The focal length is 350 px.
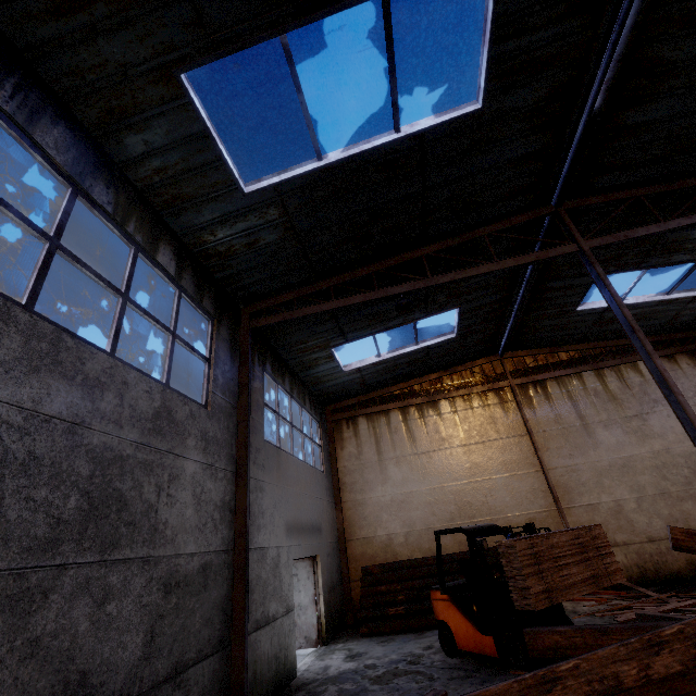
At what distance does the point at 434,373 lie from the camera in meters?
15.4

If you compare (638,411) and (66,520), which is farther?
(638,411)

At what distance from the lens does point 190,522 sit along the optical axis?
5305 mm

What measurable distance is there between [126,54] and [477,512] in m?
14.9

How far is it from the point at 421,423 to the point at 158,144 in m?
12.8

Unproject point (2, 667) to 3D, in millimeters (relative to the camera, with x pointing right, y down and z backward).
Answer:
(-2750, 2542, -2771)

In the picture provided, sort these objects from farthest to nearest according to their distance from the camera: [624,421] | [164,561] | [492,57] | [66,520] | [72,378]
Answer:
1. [624,421]
2. [492,57]
3. [164,561]
4. [72,378]
5. [66,520]

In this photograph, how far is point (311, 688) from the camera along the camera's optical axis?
6.80 meters

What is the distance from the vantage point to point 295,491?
988 centimetres

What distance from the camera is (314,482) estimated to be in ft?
38.9

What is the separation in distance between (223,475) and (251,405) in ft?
6.89

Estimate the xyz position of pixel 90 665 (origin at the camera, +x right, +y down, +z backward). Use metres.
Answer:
(-2.53, 3.12, -3.43)

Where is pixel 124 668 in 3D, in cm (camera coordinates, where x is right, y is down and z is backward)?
(-242, 346, -376)

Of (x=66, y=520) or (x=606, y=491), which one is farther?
(x=606, y=491)

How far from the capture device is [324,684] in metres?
6.92

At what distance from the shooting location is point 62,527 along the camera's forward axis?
3.45 meters

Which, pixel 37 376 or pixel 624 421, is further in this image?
pixel 624 421

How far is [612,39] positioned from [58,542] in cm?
999

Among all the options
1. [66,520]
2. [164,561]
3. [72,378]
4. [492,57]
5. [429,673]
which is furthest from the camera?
[429,673]

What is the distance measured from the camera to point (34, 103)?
13.7 feet

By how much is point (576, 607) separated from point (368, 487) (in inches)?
284

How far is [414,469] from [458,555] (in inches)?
135

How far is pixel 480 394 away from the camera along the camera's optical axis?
1473 centimetres
